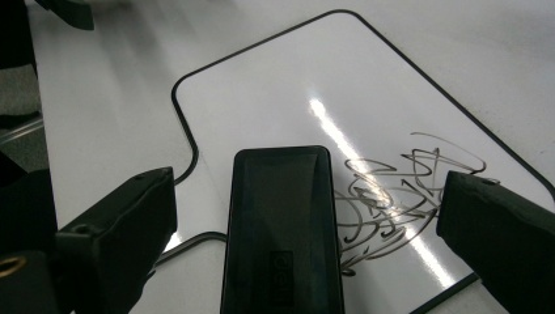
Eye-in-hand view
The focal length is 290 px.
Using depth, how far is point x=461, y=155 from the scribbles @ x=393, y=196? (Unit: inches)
1.9 inches
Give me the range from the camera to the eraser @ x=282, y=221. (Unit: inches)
5.0 inches
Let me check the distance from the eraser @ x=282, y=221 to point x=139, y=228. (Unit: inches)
2.7 inches
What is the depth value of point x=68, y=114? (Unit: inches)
8.6 inches
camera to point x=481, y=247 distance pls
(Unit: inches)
2.9 inches
